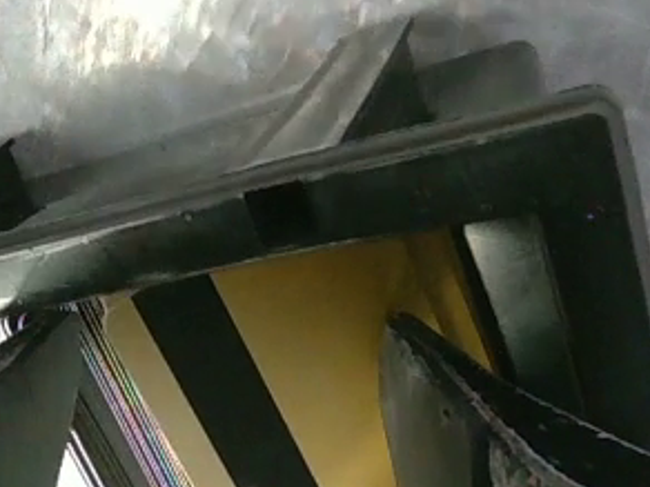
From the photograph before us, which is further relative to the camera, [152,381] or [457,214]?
[152,381]

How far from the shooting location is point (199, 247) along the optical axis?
109mm

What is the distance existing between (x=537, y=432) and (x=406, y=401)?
3.2 cm

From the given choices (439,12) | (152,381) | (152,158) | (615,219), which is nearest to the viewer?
(615,219)

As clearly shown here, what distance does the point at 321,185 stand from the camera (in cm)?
10.2

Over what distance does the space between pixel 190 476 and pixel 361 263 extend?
4.4cm

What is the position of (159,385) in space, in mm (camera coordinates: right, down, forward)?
(-26, 22, 134)

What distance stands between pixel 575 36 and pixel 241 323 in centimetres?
7.8

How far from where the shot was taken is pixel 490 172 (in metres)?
0.097

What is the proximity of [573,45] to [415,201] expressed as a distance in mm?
73

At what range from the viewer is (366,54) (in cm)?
15.0

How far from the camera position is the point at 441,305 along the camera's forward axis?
14.2cm

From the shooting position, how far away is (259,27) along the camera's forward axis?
6.60 inches

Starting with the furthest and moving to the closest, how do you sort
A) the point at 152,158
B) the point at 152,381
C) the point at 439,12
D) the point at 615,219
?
the point at 152,158, the point at 439,12, the point at 152,381, the point at 615,219

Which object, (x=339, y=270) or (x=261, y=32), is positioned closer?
(x=339, y=270)

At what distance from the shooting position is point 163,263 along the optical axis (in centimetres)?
11.2

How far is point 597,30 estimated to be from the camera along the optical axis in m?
0.156

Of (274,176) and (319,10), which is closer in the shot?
(274,176)

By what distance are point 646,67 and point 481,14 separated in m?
0.030

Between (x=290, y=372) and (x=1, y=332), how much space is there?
0.048m

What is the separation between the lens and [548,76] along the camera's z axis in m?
0.162

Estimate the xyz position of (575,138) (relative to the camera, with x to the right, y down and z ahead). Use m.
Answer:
(0.026, -0.011, 0.093)

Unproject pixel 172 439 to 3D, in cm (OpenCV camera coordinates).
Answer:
(-2.5, 3.1, 13.8)
